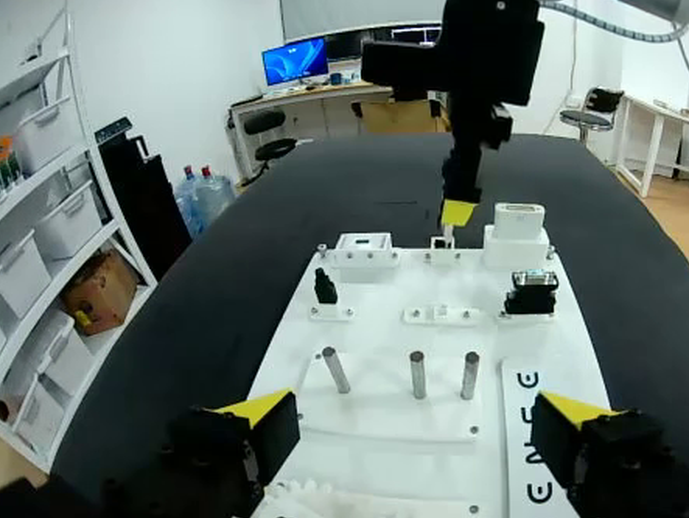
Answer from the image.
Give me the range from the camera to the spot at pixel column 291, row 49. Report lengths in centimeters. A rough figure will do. 262 cm.
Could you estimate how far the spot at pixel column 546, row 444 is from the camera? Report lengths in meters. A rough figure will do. 0.08 m.
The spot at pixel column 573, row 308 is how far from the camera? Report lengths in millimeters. 220 mm.
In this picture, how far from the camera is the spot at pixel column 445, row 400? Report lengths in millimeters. 186 mm.
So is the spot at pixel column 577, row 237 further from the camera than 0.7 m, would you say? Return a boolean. False
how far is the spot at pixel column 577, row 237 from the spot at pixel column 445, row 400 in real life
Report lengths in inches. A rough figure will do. 10 in.
